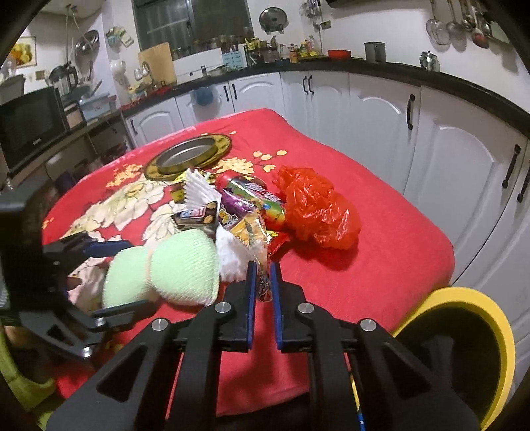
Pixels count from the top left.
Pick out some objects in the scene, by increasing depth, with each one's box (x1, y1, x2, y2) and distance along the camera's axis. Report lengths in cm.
red plastic bag: [273, 166, 361, 249]; 15.4 cm
crumpled white tissue: [184, 169, 253, 282]; 15.5 cm
black snack package: [172, 201, 218, 240]; 19.5 cm
round metal tray: [144, 134, 232, 182]; 40.0 cm
round metal tray: [156, 136, 217, 174]; 41.8 cm
red bowl: [328, 50, 351, 60]; 77.7 cm

